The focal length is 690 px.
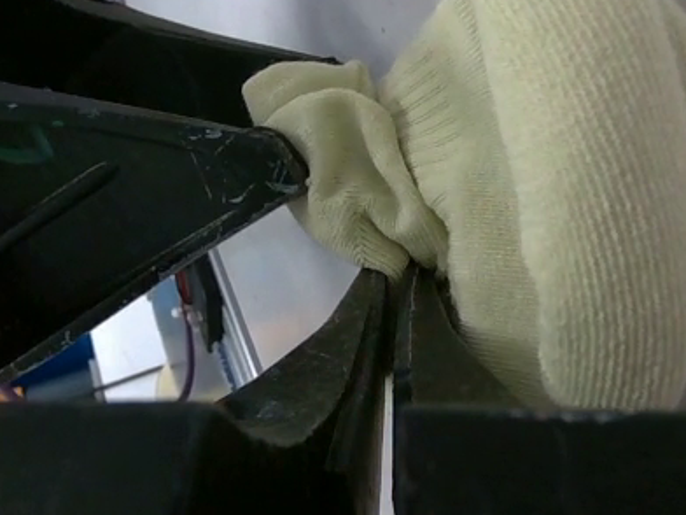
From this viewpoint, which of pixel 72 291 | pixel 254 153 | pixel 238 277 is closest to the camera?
pixel 254 153

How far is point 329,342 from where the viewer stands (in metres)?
0.100

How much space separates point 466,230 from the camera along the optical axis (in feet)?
0.374

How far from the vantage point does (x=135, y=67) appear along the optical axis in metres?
0.186

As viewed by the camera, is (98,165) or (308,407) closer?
(308,407)

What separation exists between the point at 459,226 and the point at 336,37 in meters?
0.090

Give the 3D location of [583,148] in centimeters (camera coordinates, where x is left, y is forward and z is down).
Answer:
(-2.2, 6.1, -1.0)

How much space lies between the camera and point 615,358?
0.067 m

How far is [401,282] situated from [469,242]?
0.85 inches

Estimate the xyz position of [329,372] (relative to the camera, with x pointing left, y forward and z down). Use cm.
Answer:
(0.1, 8.9, 1.4)

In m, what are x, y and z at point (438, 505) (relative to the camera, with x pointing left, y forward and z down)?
(-0.004, 0.032, 0.011)

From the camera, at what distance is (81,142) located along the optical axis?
138 millimetres

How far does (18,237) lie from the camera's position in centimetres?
14.9

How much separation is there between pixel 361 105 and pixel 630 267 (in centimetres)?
8.0

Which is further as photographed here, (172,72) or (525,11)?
(172,72)

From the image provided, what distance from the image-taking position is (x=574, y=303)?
6.6cm

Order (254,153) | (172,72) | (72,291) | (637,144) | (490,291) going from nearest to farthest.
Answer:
(637,144)
(490,291)
(254,153)
(72,291)
(172,72)

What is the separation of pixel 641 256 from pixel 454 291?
0.189 ft

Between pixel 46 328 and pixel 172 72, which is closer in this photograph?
pixel 46 328

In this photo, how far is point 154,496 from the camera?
1.32 inches

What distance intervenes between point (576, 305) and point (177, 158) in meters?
0.091

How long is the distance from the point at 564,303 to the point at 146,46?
150mm

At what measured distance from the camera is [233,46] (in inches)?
6.98
